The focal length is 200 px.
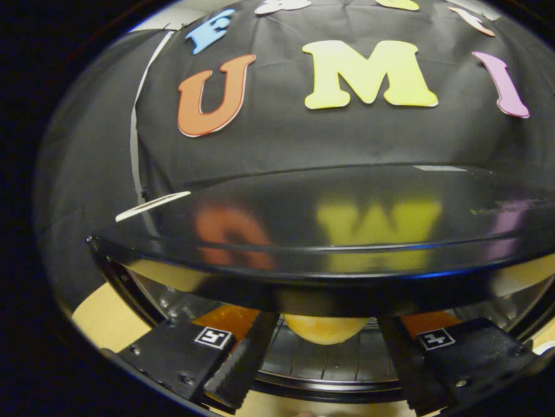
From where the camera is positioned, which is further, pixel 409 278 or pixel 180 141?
pixel 180 141

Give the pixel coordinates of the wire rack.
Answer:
[324, 363]

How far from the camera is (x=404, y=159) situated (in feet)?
1.204

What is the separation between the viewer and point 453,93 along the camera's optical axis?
26.0 centimetres

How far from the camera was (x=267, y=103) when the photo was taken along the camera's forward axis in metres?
0.456

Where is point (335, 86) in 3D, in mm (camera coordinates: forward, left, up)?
(389, -121, 340)

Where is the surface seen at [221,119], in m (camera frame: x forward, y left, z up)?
(0.488, 0.168, 0.270)

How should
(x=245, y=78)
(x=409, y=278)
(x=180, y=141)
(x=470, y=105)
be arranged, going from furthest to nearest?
1. (x=180, y=141)
2. (x=245, y=78)
3. (x=470, y=105)
4. (x=409, y=278)

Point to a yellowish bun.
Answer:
[324, 328]

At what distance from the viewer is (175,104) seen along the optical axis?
0.519 metres

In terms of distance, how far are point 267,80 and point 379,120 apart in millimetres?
327

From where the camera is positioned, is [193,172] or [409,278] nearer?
[409,278]

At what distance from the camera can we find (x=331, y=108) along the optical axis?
40.9 cm

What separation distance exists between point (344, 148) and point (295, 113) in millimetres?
164

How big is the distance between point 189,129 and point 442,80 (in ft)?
2.378

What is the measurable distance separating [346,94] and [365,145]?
0.158 meters

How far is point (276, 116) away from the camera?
18.11 inches

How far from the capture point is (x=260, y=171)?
48.7 cm

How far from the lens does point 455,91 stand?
254 mm
